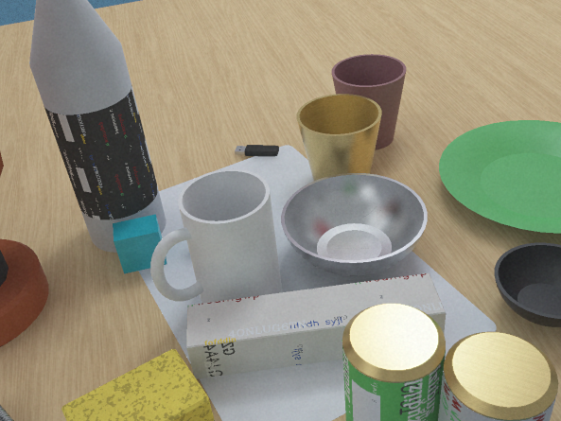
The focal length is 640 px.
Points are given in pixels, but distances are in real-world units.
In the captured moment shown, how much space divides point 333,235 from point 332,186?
0.047 m

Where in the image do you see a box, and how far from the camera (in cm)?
(293,324), 47.5 cm

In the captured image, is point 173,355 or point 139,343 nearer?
point 173,355

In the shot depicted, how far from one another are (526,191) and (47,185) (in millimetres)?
510

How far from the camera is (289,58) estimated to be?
93.4 centimetres

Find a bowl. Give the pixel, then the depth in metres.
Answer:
(354, 222), 0.613 metres

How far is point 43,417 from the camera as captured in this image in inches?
18.66

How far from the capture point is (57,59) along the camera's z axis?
1.649ft

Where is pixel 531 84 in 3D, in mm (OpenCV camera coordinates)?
(312, -157, 806)

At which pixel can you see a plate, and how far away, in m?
[545, 176], 0.646 m

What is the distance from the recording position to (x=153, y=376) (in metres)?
0.452

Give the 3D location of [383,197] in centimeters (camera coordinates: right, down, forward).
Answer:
(9.7, -1.2, 60.7)

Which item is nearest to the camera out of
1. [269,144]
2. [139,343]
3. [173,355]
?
[173,355]

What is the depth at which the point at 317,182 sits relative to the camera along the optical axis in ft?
1.992

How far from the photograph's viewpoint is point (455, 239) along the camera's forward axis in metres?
0.589

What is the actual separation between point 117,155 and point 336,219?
21.0cm

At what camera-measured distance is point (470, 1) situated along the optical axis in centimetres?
104.2

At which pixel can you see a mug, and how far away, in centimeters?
(223,245), 48.6 centimeters

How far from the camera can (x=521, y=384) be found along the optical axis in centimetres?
30.3

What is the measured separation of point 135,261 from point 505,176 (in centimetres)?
37.4
